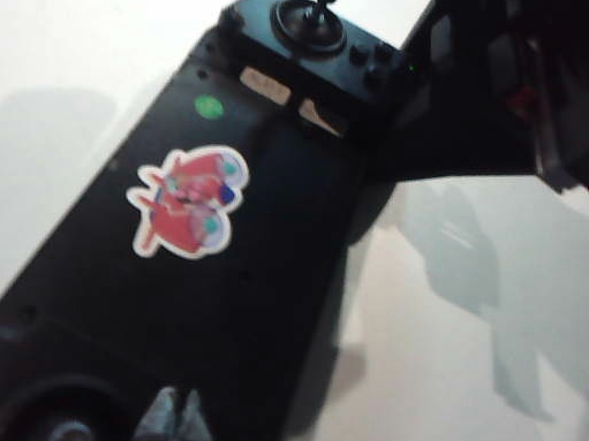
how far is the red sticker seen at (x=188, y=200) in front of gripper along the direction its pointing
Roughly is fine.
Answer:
0.08 meters
